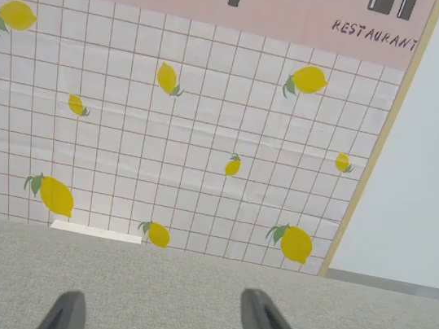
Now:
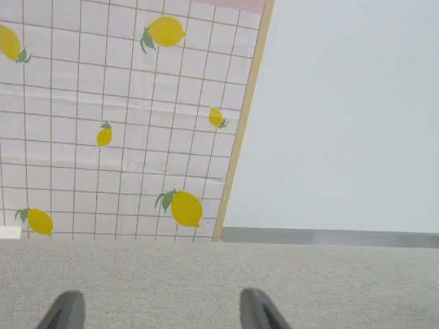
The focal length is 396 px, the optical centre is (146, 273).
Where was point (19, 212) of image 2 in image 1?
[142, 224]
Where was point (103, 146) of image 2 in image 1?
[229, 176]
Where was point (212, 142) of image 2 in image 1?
[333, 185]
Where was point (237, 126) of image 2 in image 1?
[362, 173]
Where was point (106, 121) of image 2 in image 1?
[236, 154]
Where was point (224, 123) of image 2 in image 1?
[349, 168]
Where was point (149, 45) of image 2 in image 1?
[290, 90]
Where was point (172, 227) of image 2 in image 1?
[278, 259]
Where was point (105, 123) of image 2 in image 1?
[235, 156]
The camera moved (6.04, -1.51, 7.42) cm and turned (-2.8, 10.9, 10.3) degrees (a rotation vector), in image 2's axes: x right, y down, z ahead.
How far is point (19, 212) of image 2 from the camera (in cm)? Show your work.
Match in image 1: (142, 224)
Lens distortion: small
Without the rotation = (142, 224) rotated by (2.8, -10.9, -10.3) degrees = (55, 211)
Shift in x = 55 − 19 = 36 px
Pixels from centre = 55 − 146 = -91 px
Depth = (focal length × move right − pixels from centre × move ahead) ÷ shift = (396 × 6.04 − (-91) × 7.42) ÷ 36 = (2391.84 − (-675.22)) ÷ 36 = 3067.06 ÷ 36 = 85.2 cm
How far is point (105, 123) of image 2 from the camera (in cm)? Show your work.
Match in image 1: (235, 156)
Lens distortion: small
Without the rotation = (235, 156) rotated by (2.8, -10.9, -10.3) degrees = (136, 130)
Shift in x = 136 − 105 = 31 px
Pixels from centre = 136 − 146 = -10 px
Depth = (focal length × move right − pixels from centre × move ahead) ÷ shift = (396 × 6.04 − (-10) × 7.42) ÷ 31 = (2391.84 − (-74.2)) ÷ 31 = 2466.04 ÷ 31 = 79.5 cm
